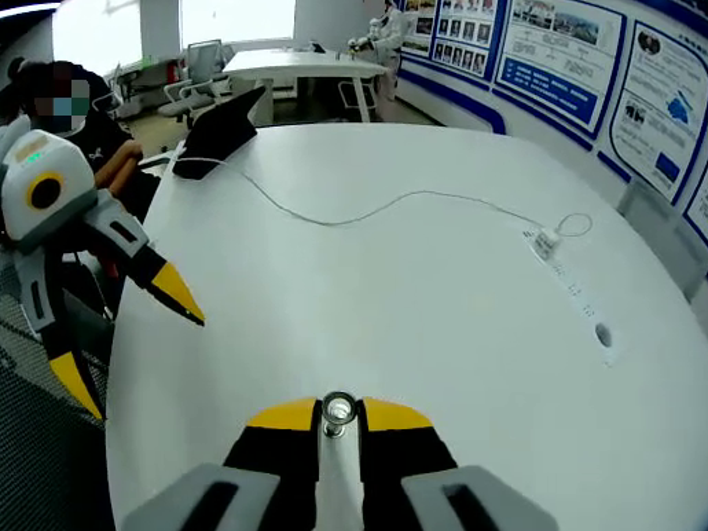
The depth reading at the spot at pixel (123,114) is 9 feet.
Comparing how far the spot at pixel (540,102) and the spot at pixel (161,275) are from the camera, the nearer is the spot at pixel (161,275).
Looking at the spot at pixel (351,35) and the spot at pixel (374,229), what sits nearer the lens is the spot at pixel (374,229).
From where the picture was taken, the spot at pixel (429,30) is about 9 feet away.
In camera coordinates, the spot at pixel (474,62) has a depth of 7 feet.
